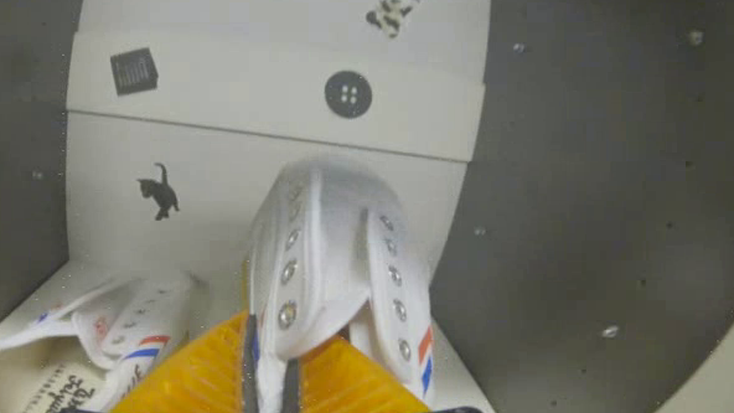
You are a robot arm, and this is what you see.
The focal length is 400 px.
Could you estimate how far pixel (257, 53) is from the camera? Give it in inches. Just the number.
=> 10.7
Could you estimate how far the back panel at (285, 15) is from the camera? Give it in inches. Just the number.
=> 10.5
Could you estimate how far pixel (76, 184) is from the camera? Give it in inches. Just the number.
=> 10.5
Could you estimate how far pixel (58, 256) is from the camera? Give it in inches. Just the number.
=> 10.6
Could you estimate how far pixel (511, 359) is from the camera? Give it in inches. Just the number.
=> 9.6
